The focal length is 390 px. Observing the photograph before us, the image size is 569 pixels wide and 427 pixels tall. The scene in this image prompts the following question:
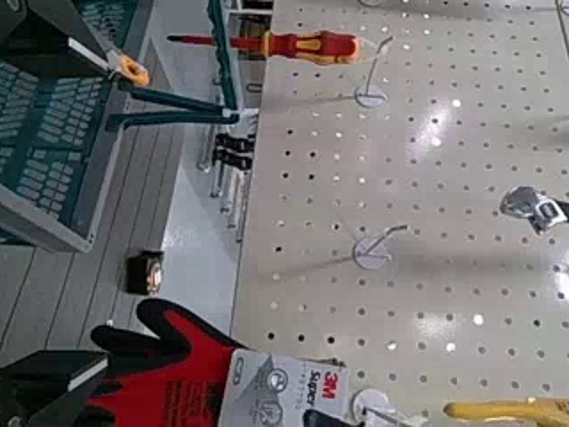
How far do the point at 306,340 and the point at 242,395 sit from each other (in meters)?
0.120

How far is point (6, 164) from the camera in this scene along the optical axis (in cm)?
35.1

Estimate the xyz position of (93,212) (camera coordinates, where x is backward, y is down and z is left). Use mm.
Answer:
(-330, -1, 162)

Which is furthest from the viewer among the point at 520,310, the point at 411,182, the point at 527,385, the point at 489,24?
the point at 489,24

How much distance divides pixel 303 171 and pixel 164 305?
0.718ft

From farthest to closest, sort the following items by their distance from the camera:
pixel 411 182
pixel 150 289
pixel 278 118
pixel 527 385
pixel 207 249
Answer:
pixel 207 249
pixel 150 289
pixel 278 118
pixel 411 182
pixel 527 385

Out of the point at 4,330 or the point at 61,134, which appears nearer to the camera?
the point at 61,134

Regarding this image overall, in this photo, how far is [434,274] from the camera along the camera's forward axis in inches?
15.32

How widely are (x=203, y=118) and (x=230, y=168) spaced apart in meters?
1.995

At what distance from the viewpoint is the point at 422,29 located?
1.691 feet

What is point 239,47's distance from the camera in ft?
1.331

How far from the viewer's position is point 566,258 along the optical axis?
15.47 inches

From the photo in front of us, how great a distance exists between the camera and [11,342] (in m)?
0.466

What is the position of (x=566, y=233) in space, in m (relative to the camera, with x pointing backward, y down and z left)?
(-0.403, 0.022, -0.304)

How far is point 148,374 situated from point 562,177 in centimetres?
46.8

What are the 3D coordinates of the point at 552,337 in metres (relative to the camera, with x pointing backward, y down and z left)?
(-0.364, 0.121, -0.261)

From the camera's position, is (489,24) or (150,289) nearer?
(489,24)

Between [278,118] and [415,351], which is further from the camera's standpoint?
[278,118]

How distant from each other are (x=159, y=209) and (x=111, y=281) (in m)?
0.233

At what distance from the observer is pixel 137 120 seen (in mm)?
366

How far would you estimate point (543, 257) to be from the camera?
39.4cm

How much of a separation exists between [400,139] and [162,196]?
0.623 m

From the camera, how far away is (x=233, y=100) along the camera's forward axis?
0.345 m
